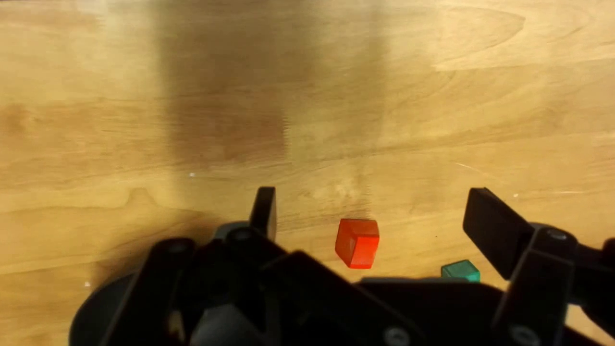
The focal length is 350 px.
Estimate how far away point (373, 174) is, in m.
0.35
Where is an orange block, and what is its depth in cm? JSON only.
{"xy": [357, 231], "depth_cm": 34.8}
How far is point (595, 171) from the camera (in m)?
0.40
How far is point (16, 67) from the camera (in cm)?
26.7
